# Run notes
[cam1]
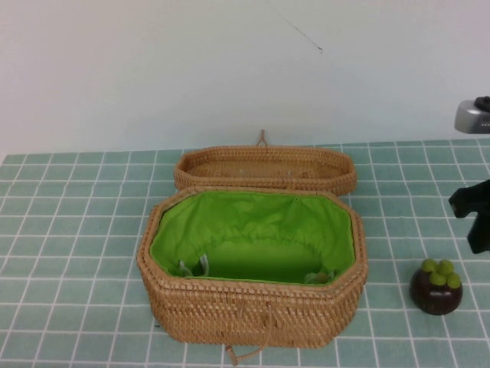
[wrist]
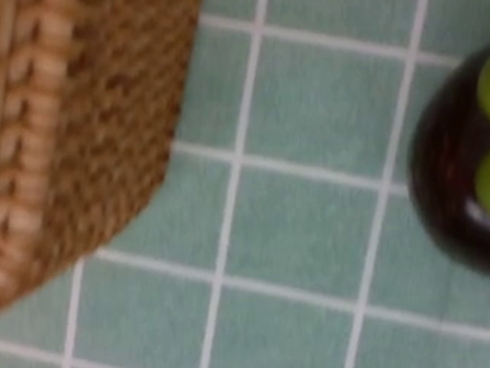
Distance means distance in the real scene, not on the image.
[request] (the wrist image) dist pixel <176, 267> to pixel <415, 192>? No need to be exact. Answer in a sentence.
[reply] It's about 9 centimeters.
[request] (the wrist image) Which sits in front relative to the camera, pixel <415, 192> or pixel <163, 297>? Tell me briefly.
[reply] Pixel <415, 192>, it seems.
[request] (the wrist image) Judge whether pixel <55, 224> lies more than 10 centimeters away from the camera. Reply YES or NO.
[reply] YES.
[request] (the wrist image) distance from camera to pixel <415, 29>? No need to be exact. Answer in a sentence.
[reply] That's 27 centimeters.
